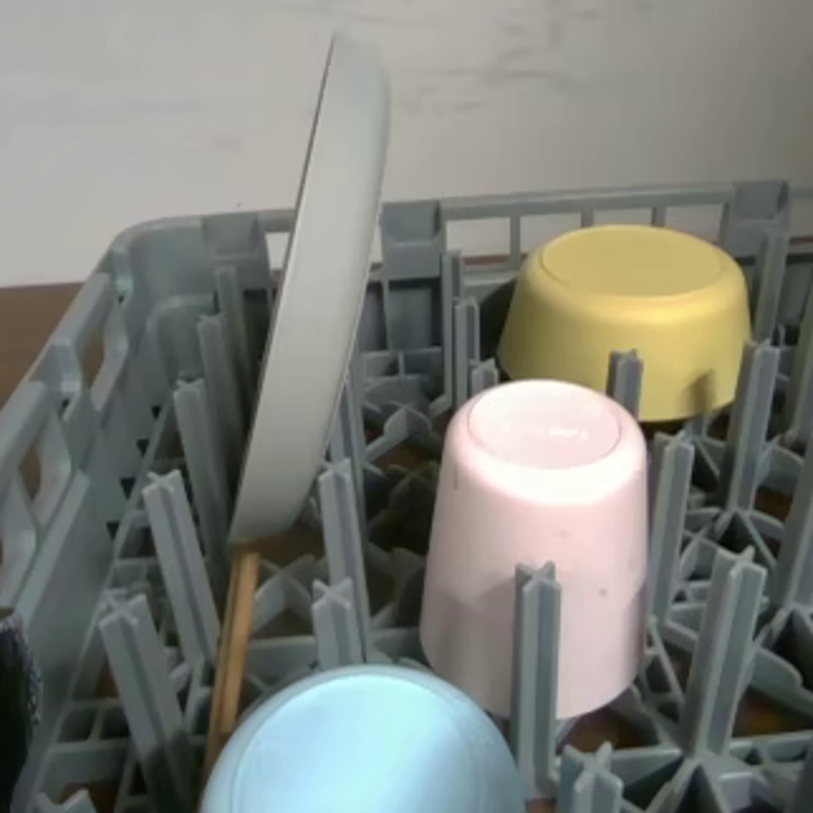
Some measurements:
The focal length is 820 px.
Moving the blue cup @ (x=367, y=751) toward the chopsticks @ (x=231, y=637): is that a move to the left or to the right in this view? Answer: left
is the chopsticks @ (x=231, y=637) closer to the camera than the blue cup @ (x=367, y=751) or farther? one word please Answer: farther
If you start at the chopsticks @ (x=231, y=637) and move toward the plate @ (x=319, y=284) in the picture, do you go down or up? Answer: up
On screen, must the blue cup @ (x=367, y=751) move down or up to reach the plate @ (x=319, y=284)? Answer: up
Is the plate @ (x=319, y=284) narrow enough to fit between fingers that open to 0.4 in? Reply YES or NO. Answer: NO
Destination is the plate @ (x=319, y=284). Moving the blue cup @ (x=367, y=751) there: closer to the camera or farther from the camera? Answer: farther
